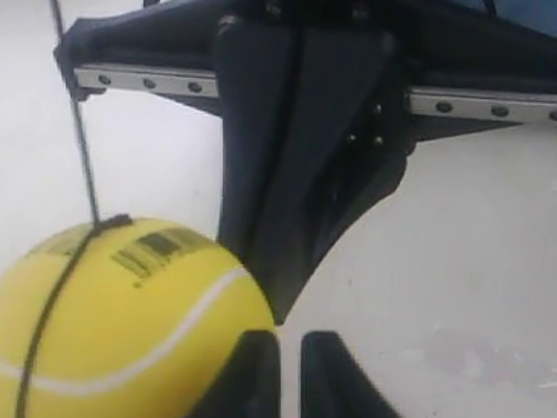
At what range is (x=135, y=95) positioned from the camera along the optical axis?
674 millimetres

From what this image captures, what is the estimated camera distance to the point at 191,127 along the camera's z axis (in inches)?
24.08

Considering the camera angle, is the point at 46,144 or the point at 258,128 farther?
the point at 46,144

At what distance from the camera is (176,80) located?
207 millimetres

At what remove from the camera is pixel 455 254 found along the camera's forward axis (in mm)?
447

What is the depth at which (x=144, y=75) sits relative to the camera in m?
0.21

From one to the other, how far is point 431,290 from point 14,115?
0.41 meters

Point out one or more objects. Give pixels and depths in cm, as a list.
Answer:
- screwed metal rail (496,110): 18.7 cm

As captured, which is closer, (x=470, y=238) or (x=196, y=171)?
(x=470, y=238)

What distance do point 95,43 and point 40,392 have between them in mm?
119

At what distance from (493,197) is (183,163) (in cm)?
22.5

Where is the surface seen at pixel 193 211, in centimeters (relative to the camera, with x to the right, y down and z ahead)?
(-5.8, 0.2, 50.7)

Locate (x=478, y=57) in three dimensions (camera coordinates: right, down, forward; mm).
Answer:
(49, -37, 185)

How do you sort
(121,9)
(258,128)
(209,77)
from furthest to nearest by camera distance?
(121,9), (209,77), (258,128)

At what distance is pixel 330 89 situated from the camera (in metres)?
0.18

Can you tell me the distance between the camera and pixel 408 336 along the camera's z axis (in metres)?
0.39

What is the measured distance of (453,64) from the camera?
0.19 meters

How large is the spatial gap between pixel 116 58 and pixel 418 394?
22.5 cm
